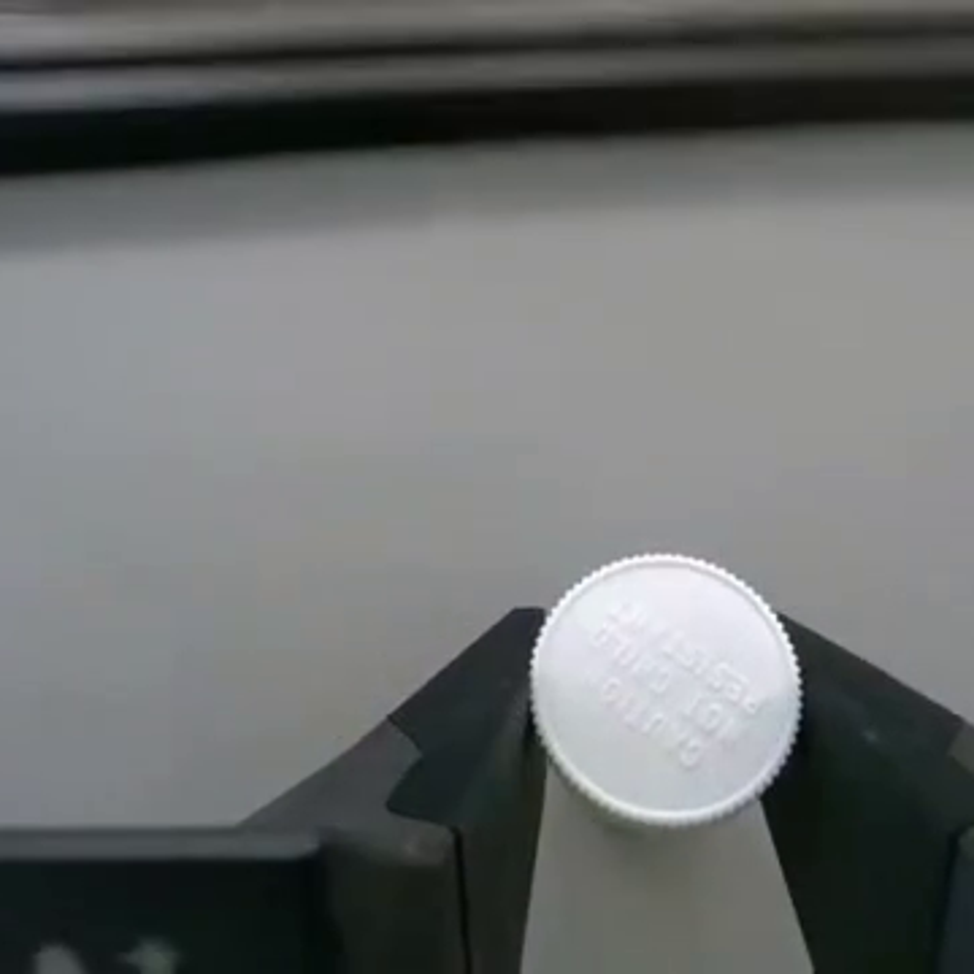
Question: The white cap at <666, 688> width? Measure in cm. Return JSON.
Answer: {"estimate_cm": 2.6}

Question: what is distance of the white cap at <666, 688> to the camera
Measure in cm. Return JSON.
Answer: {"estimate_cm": 8.5}

